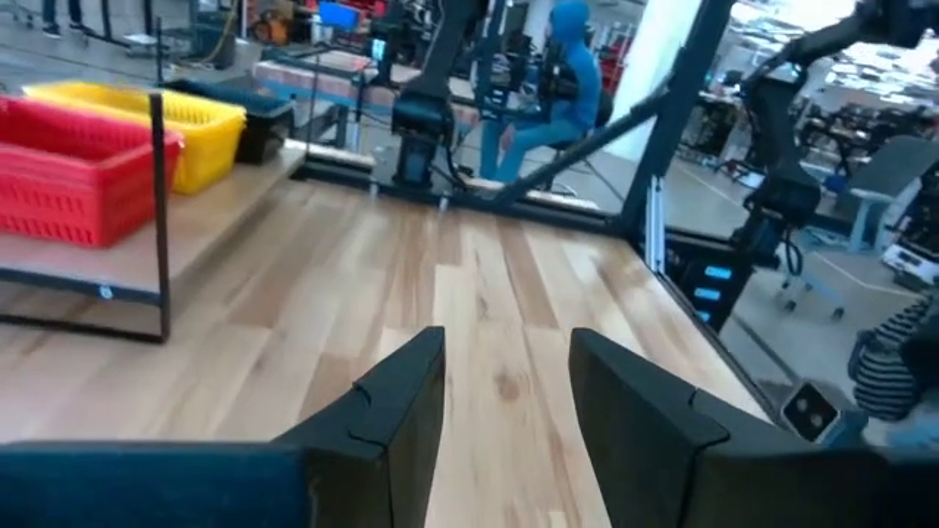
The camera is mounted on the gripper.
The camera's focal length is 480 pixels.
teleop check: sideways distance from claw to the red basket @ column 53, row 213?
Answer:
304 millimetres to the left
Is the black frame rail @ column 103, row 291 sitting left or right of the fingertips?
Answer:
left
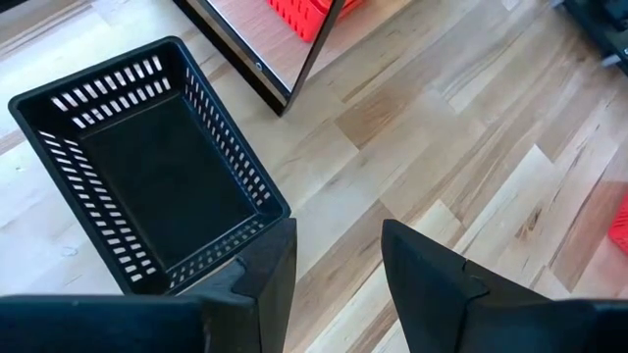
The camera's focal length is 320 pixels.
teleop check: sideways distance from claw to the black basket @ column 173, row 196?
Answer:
125 millimetres to the left
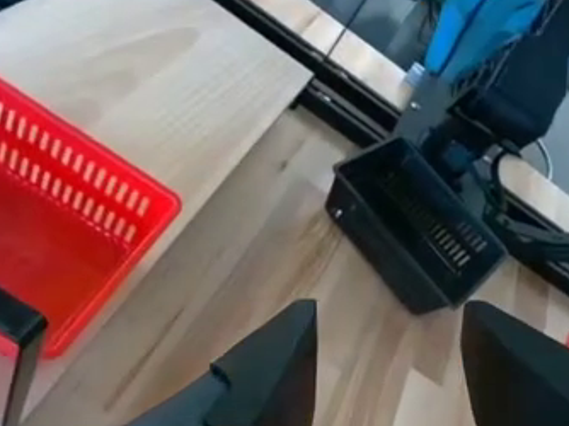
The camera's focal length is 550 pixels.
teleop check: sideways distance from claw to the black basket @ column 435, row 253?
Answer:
71 millimetres to the right
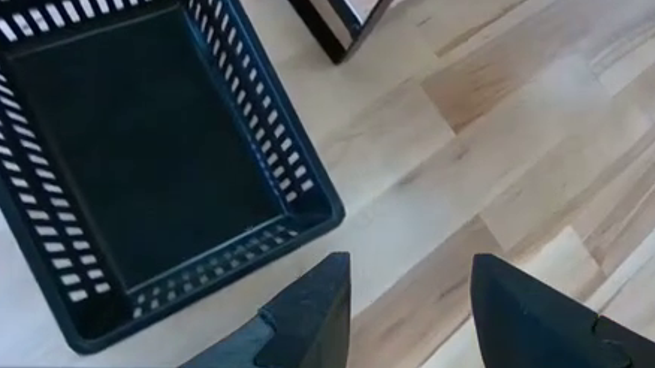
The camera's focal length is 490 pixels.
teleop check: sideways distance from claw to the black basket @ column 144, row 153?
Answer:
123 millimetres to the left
